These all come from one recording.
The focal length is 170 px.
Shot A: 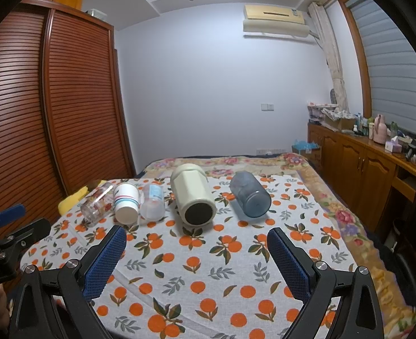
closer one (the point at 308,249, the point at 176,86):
the point at 308,249
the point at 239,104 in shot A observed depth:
83.0 inches
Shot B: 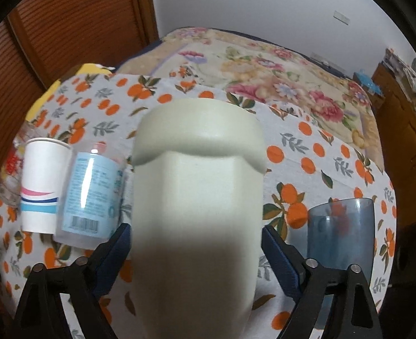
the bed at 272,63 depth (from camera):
29.2 inches
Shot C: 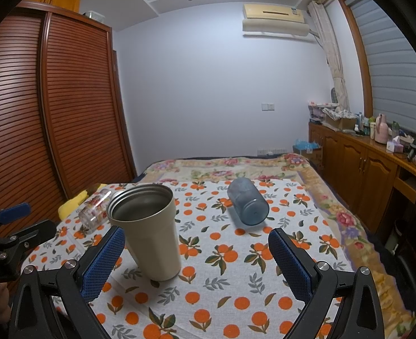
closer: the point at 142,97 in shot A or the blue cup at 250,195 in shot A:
the blue cup at 250,195 in shot A
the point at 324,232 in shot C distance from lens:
10.9 inches
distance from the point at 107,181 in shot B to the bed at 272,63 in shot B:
36.9 inches
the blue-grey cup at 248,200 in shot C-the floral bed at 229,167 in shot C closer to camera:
the blue-grey cup
